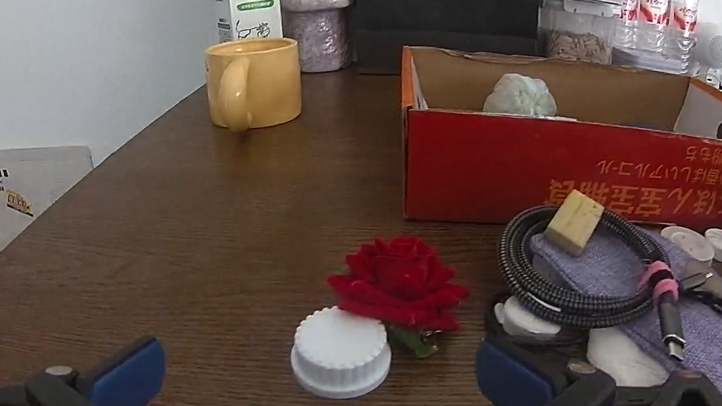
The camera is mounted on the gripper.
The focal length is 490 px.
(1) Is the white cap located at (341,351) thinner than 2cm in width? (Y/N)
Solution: N
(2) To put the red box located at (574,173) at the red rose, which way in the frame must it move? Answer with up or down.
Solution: down
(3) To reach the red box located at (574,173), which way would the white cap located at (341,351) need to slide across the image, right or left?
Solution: right
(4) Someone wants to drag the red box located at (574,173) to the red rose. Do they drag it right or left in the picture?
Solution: left
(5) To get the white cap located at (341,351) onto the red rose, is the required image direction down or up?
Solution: up
